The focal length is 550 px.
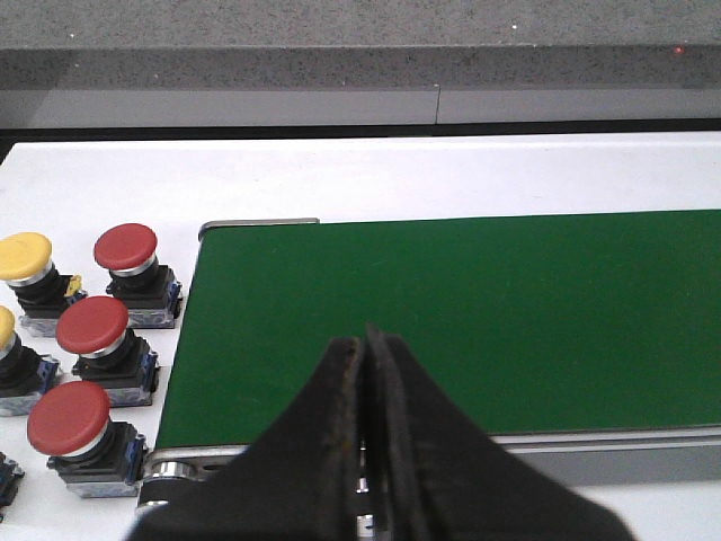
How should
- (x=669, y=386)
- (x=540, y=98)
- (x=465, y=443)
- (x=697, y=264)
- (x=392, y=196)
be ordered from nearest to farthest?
1. (x=465, y=443)
2. (x=669, y=386)
3. (x=697, y=264)
4. (x=392, y=196)
5. (x=540, y=98)

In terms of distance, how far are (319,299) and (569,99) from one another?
1.116ft

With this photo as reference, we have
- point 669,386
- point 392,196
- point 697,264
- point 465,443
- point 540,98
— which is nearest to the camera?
point 465,443

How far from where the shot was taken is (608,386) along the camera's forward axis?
283mm

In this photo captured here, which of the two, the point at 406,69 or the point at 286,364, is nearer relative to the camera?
the point at 286,364

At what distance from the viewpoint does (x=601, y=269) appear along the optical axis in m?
0.34

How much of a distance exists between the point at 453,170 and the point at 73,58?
0.35 meters

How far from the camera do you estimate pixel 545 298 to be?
322mm

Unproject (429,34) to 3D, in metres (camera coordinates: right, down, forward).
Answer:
(0.060, -0.185, 0.486)

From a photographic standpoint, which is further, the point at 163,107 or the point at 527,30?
the point at 163,107

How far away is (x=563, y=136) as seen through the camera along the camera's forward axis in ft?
1.78

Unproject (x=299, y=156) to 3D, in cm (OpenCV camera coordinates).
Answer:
(-6.0, -8.5, 52.6)

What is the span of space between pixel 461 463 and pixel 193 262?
0.40 m

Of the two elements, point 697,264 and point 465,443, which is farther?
point 697,264

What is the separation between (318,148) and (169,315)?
0.23m

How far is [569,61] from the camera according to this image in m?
0.49

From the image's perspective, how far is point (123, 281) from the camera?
1.164 feet

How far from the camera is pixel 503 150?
530 millimetres

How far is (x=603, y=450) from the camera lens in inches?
10.72

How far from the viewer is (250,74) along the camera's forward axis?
0.50m

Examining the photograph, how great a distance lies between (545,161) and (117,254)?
1.232 feet

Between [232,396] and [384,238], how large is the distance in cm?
13.7

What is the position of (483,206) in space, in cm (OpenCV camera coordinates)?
(10.5, -3.3, 47.7)
